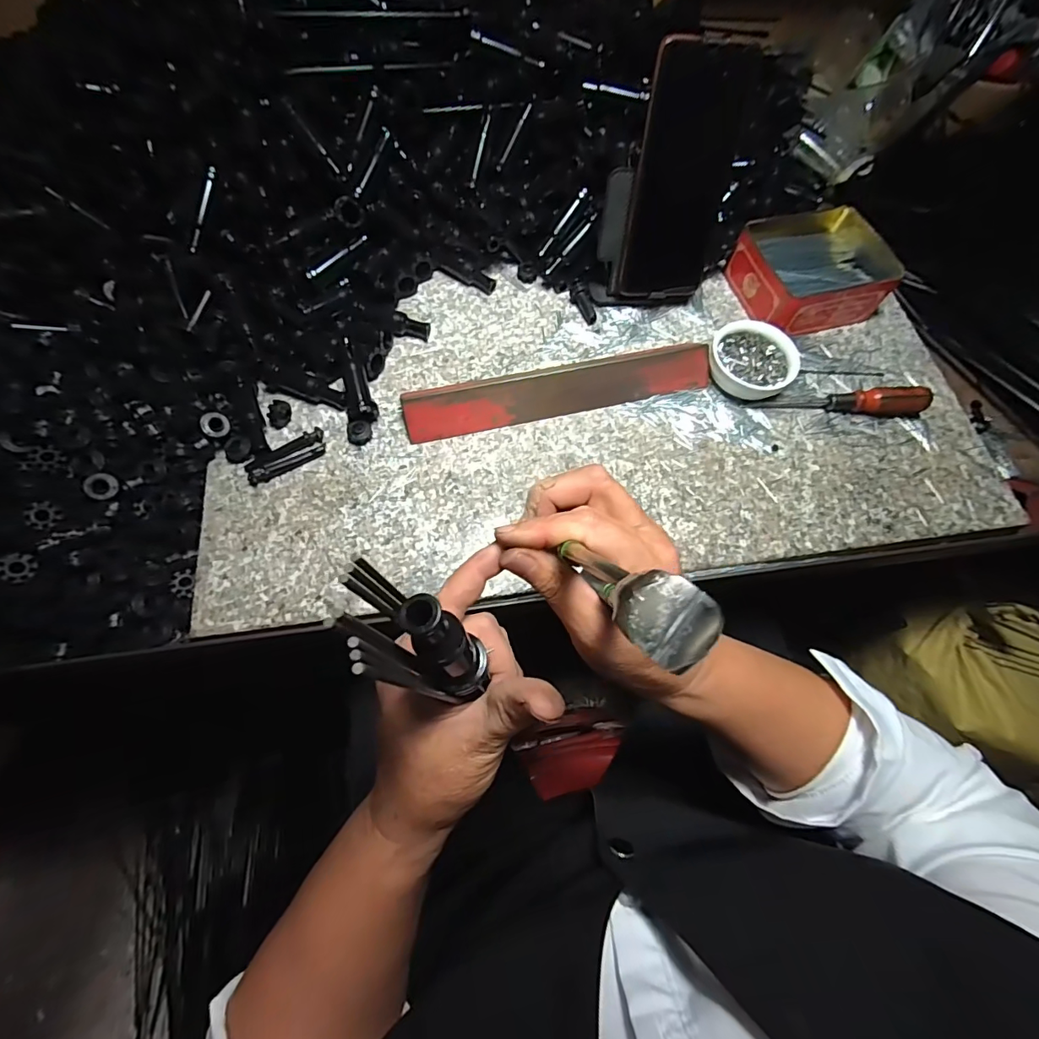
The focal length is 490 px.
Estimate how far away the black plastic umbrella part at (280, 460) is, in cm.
36.8
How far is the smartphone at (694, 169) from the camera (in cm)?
39.2
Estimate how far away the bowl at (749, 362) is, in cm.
41.9
